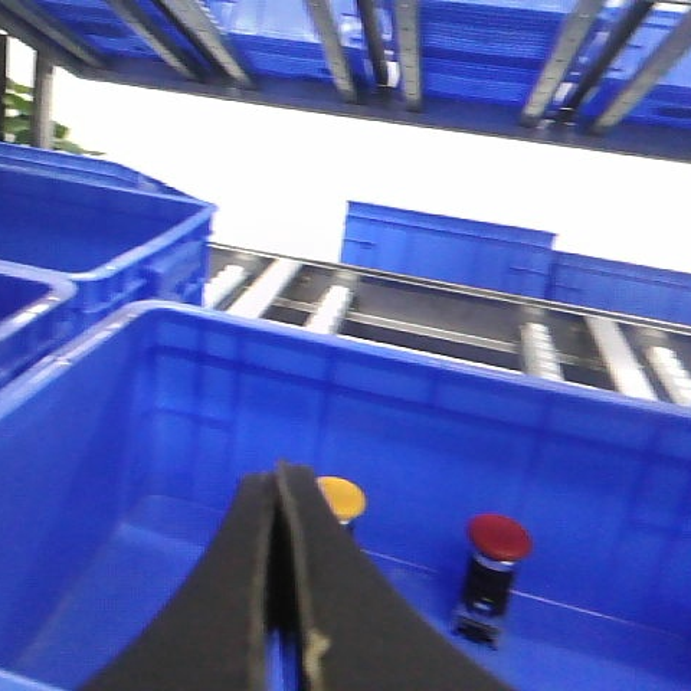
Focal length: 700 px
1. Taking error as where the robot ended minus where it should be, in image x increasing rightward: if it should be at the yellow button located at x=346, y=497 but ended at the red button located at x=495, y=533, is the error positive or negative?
positive
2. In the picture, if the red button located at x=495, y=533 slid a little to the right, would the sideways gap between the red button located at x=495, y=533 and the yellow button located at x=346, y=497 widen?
yes
